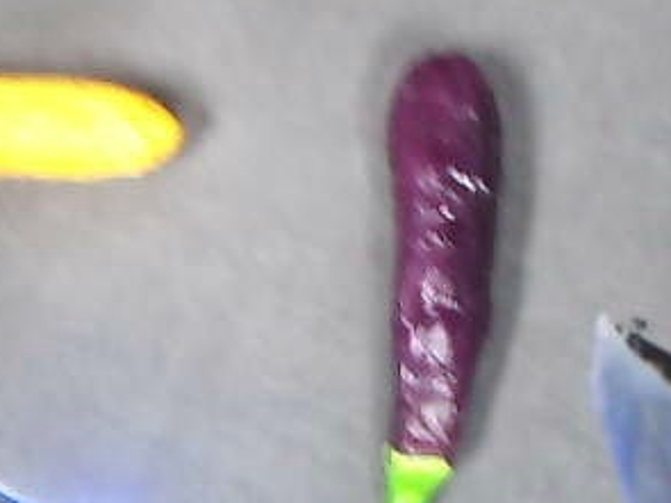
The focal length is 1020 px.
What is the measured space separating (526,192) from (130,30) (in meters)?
0.183

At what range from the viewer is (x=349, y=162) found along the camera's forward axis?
16.18 inches

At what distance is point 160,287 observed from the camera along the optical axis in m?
0.421

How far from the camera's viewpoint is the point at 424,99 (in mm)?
370

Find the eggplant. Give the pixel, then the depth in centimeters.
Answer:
(442,260), 36.6 centimeters

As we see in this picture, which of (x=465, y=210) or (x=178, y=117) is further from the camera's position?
(x=178, y=117)

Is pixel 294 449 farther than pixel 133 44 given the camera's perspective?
No

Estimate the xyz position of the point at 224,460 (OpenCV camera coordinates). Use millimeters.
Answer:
(-44, 81, 407)

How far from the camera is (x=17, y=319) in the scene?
43.2 cm

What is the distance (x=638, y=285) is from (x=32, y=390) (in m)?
0.243

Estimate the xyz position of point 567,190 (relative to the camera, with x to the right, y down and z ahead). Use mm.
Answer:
(86, -23, 391)

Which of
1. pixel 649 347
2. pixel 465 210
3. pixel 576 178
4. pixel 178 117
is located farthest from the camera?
pixel 178 117

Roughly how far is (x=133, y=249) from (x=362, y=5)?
0.457 feet

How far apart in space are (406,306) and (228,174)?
0.324 ft

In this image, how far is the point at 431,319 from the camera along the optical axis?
1.210 ft

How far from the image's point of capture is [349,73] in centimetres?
41.6

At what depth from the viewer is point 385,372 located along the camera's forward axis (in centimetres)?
39.3

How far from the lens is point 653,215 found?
383 millimetres
